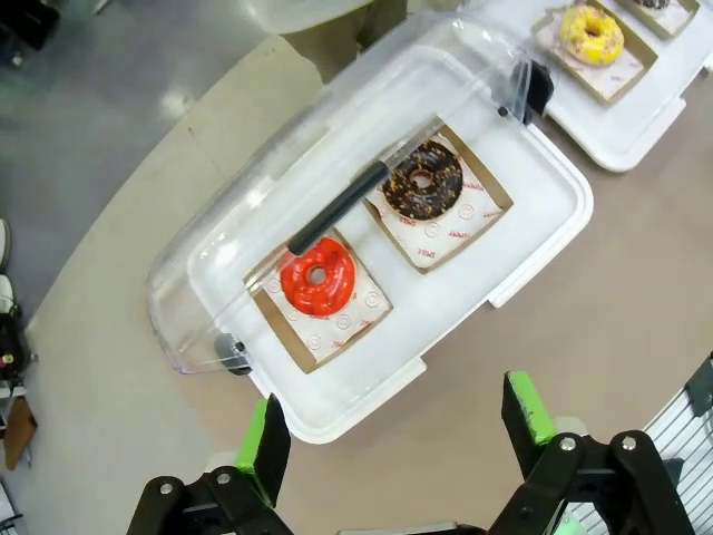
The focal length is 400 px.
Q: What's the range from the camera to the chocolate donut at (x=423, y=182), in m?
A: 0.441
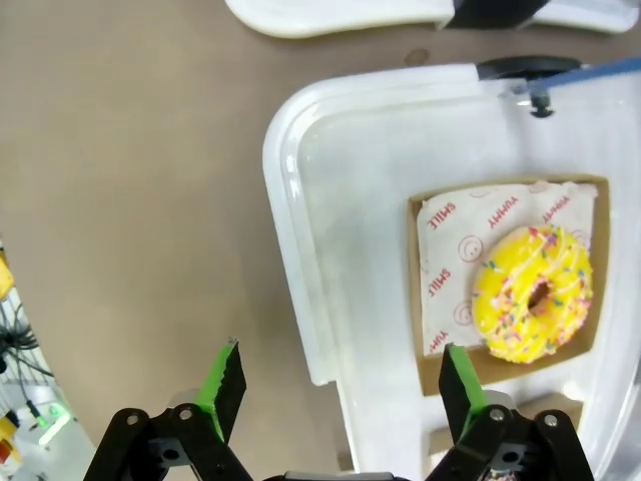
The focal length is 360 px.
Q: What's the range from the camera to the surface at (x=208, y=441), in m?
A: 0.082
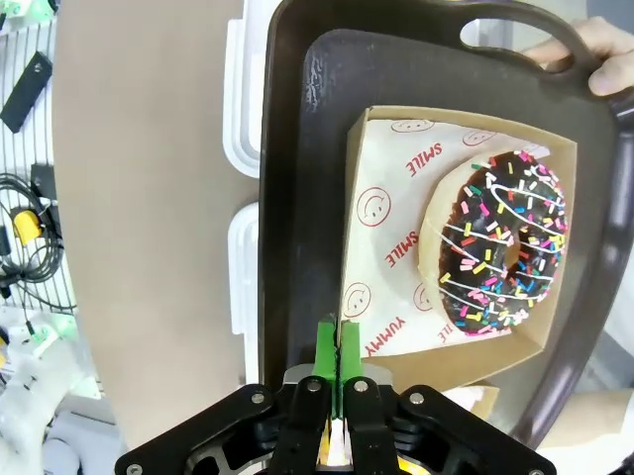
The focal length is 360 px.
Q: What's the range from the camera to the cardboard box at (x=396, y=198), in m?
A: 0.151
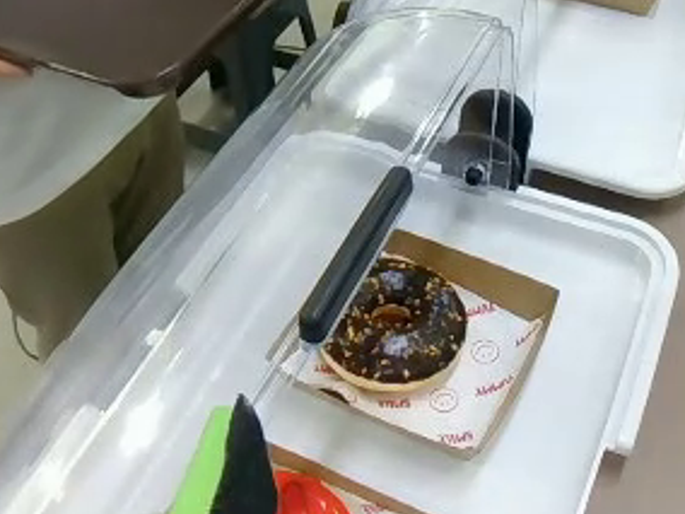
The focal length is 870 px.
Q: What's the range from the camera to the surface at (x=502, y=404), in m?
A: 0.511
